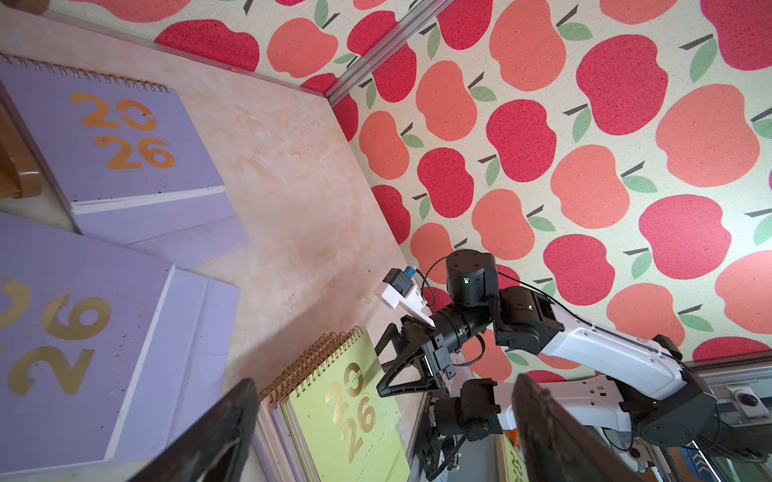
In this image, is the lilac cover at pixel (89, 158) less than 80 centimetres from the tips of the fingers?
Yep.
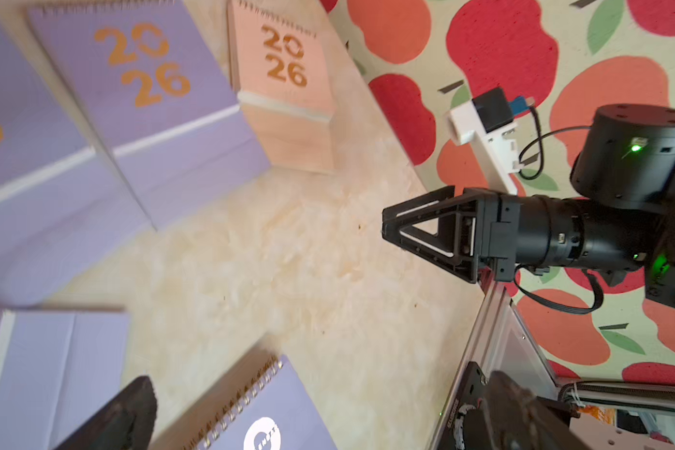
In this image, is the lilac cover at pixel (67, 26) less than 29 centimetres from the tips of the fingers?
Nope.
